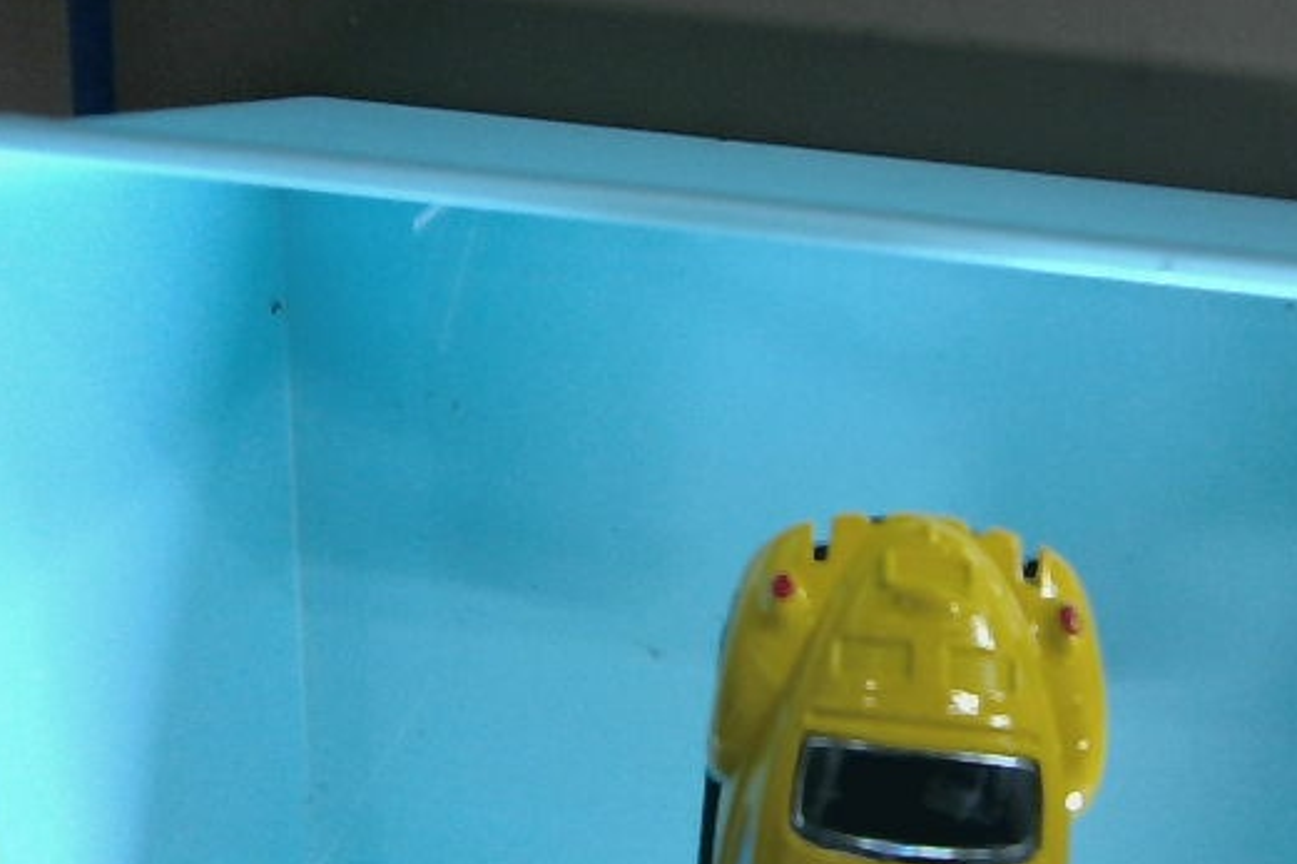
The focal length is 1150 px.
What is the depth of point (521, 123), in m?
0.227
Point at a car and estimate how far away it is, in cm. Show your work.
Location: (909, 733)
Edges: (710, 728), (1106, 728)
Apparent size = 1106 - 710 = 396 px
True size ≈ 4.6 cm
Distance from the camera = focal length * true size / apparent size = 1150 * 4.6 / 396 = 13.4 cm
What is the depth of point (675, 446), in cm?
26.0
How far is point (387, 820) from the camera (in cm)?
30.1
